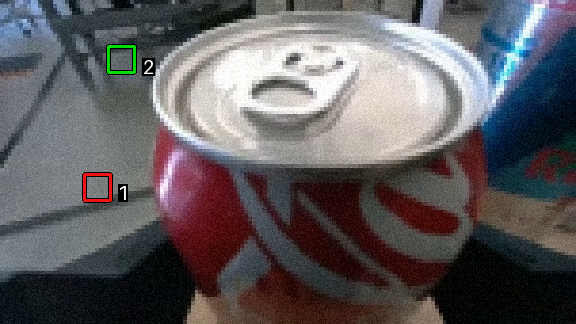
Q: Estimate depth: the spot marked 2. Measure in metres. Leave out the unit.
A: 2.94
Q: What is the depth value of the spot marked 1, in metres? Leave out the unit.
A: 1.61
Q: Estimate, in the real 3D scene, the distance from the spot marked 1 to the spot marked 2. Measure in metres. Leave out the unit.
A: 1.88
